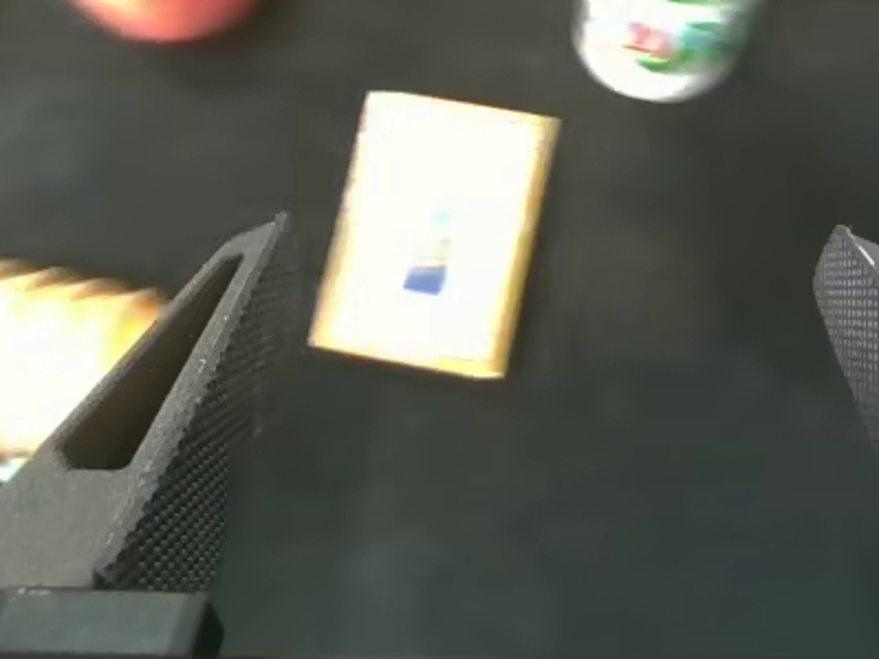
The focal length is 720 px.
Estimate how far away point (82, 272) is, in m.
0.28
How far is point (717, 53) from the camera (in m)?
0.24
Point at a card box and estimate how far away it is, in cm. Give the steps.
Location: (439, 234)
Opposite edges: (406, 364), (462, 101)
Size in the image = √((462 − 406)² + (364 − 101)²) = 269 px
Physical size ≈ 9.6 cm
Depth = focal length × physical size ÷ size in the image = 720 × 9.6 ÷ 269 = 25.7 cm
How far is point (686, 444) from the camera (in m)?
0.24
